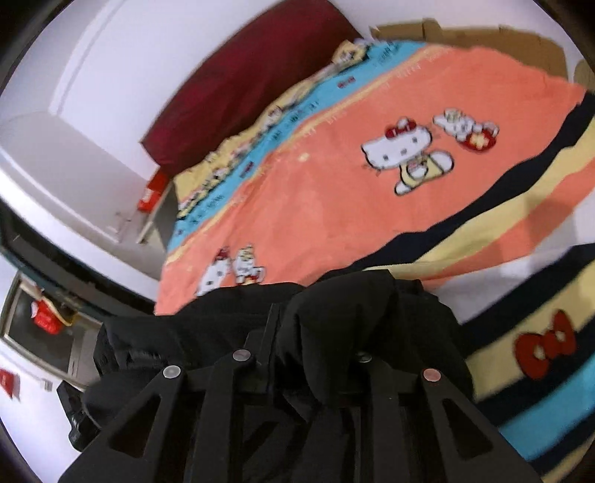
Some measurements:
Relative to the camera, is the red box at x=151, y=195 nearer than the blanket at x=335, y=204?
No.
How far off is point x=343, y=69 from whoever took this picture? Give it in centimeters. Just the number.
73.6
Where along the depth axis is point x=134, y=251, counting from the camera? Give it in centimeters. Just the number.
114.6
